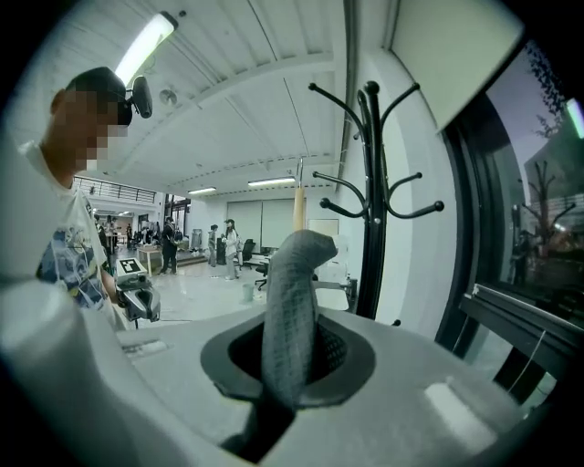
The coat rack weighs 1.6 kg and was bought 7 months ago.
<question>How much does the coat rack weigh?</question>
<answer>The coat rack weighs 1.6 kg.</answer>
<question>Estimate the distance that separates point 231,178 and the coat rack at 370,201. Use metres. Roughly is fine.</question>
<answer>3.9 meters</answer>
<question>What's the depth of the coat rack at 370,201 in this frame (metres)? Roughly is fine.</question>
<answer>0.3 meters</answer>
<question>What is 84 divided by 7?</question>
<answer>84 divided by 7 is 12.</answer>
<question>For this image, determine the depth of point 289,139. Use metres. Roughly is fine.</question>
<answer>2.1 meters</answer>
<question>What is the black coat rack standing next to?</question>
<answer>A white wall or pillar</answer>
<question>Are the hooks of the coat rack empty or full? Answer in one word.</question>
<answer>Empty</answer>
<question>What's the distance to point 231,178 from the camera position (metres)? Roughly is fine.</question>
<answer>3.4 meters</answer>
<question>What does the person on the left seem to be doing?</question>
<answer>They seem to be holding and using a hand-held gripper device.</answer>
